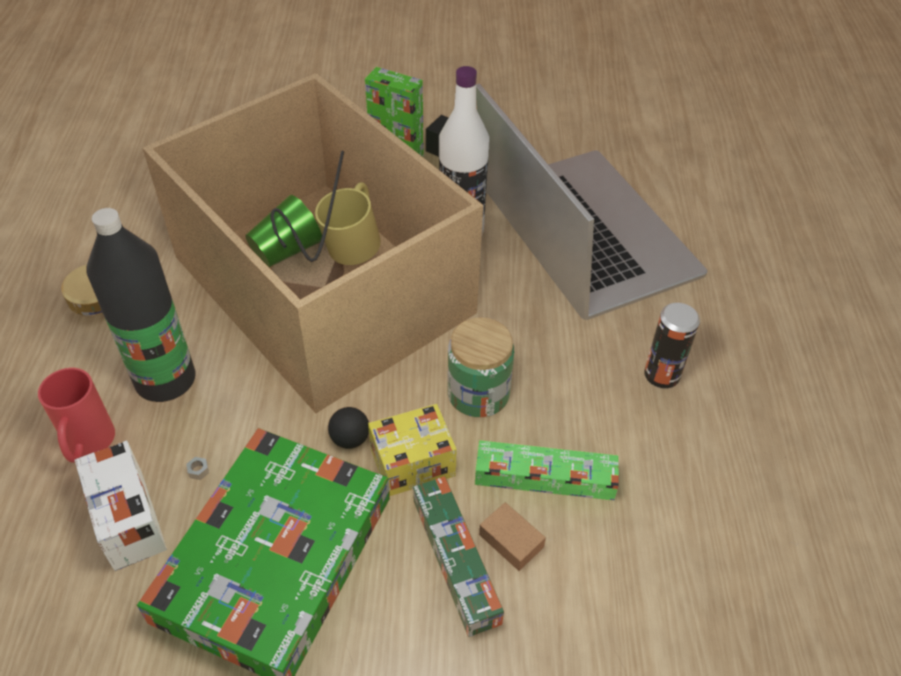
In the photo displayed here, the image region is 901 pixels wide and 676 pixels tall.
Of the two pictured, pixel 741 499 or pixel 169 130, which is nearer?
pixel 741 499

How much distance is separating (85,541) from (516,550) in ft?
1.775

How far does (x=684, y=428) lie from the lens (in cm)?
125.8

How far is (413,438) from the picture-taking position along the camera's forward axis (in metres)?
1.160

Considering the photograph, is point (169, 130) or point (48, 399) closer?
point (48, 399)

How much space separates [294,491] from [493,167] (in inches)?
25.69

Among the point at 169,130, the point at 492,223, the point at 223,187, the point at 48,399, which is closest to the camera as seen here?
the point at 48,399

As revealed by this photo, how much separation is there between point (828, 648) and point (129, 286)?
939mm

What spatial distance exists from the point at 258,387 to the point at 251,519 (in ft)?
0.819

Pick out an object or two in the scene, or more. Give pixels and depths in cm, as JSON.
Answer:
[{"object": "nut", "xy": [194, 464], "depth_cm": 120.1}]

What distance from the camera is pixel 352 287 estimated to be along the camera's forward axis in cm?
114.3

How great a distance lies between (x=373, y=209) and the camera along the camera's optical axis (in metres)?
1.473

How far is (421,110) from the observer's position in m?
1.554

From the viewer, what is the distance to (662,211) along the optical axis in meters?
1.549

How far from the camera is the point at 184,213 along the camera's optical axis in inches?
50.72

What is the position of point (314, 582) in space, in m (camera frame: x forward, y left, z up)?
(1.045, 0.158, -0.283)

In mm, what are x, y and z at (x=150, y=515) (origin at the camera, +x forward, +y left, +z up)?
(1072, 357, -211)

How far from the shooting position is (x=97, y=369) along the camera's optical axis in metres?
1.310
